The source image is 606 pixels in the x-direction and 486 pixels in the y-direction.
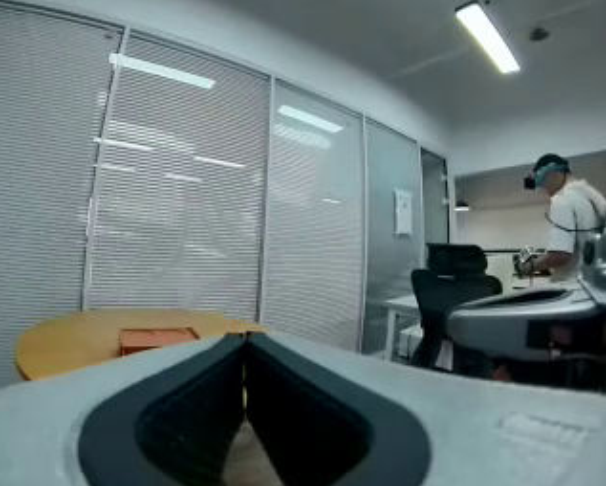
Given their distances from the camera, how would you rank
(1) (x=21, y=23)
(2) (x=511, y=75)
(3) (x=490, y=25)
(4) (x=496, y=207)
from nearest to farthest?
(1) (x=21, y=23)
(3) (x=490, y=25)
(2) (x=511, y=75)
(4) (x=496, y=207)

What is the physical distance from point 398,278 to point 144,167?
106.71 inches

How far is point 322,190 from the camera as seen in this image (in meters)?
2.361

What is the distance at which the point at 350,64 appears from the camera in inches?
104.01

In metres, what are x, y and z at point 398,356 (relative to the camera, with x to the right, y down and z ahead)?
(1.019, 1.209, 3.031)

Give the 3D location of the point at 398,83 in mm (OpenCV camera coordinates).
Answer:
(1256, -1938, 3239)

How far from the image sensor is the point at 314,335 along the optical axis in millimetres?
2355

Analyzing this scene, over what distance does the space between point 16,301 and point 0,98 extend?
1078mm

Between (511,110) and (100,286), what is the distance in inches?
201.65

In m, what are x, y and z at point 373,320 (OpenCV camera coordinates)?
(0.703, 0.770, 2.892)

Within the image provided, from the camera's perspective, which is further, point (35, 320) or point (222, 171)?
point (222, 171)

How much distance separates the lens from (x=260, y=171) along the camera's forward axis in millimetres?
1964

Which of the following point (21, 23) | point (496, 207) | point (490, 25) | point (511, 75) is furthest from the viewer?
point (496, 207)

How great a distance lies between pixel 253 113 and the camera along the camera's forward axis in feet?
6.251

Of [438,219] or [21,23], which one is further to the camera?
[438,219]

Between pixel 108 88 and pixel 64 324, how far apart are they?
128.4 centimetres

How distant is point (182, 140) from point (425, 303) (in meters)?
1.753

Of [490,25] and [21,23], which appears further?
[490,25]

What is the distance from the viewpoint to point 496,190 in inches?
183.91

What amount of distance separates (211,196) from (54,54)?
4.226ft

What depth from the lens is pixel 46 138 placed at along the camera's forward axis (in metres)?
1.073

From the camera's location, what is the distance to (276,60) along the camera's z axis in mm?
2036

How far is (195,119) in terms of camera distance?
1623 millimetres
